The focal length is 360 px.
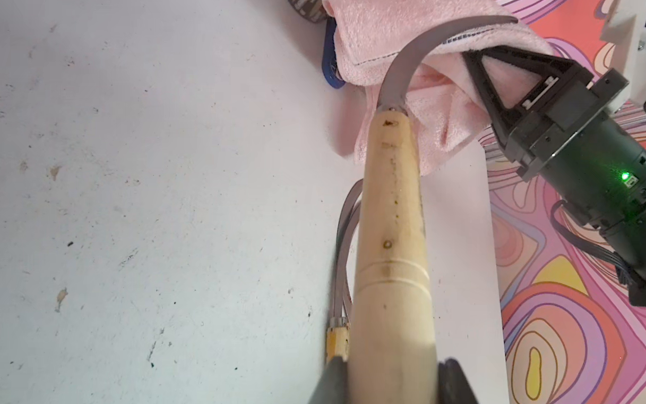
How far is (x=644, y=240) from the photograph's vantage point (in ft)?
0.632

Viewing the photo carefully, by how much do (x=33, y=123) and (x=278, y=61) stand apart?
204 mm

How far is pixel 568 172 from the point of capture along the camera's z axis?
0.206 metres

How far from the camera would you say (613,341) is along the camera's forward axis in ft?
2.083

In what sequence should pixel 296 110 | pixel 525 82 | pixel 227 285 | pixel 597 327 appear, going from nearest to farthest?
pixel 525 82 < pixel 227 285 < pixel 296 110 < pixel 597 327

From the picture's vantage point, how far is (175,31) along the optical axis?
0.939ft

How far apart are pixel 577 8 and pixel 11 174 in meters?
0.749

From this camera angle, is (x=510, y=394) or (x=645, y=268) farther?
(x=510, y=394)

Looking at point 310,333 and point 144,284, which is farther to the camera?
point 310,333

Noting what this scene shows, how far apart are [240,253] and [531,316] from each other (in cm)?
73.4

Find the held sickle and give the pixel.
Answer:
(390, 216)

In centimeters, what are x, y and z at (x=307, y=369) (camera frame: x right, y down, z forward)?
(-1.1, 13.5, 32.8)

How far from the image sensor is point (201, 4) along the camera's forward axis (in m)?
0.307

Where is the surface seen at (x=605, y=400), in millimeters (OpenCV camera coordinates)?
(539, 357, 620)

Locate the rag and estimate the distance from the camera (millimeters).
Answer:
(388, 22), 259 millimeters

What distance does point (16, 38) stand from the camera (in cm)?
21.8

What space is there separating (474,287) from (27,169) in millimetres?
654

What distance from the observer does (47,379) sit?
20.8cm

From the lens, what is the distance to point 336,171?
40.5cm
